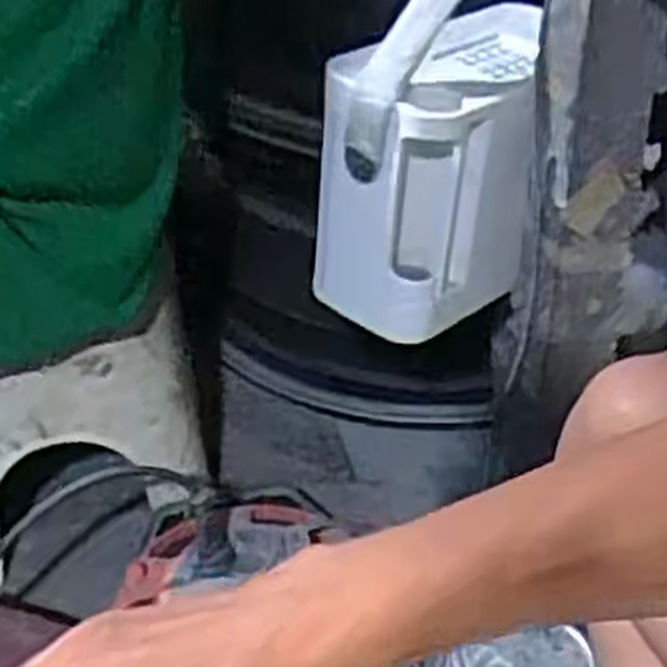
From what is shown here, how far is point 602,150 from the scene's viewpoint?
0.646 m

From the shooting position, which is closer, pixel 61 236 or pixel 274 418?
pixel 61 236

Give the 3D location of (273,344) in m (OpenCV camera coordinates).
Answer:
(-0.059, 0.013, 1.097)

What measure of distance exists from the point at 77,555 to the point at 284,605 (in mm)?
614

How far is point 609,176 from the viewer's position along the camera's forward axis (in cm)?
65.8

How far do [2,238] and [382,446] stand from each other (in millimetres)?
462

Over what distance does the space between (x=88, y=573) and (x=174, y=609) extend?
59.7 cm

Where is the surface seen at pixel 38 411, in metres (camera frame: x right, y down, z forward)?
(-0.218, 0.060, 0.825)

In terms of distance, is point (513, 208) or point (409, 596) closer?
point (409, 596)

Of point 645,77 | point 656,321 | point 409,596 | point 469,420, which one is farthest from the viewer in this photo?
point 469,420

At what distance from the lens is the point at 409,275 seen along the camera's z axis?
0.688 meters

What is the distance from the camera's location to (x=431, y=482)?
1017mm

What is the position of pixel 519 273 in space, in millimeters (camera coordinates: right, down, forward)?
(124, -39, 724)

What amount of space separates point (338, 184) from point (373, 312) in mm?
88

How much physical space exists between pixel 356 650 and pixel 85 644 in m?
0.096

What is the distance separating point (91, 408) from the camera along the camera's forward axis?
83.7 cm

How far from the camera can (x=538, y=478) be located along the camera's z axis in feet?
1.330

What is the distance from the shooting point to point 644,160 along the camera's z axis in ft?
2.166

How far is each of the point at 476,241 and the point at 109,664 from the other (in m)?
0.397

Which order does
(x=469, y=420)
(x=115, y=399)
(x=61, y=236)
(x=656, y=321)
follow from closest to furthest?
(x=61, y=236) < (x=115, y=399) < (x=656, y=321) < (x=469, y=420)

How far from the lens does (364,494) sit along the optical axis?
1006mm

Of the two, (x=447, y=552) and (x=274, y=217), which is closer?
(x=447, y=552)

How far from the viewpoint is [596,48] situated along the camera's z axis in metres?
0.602
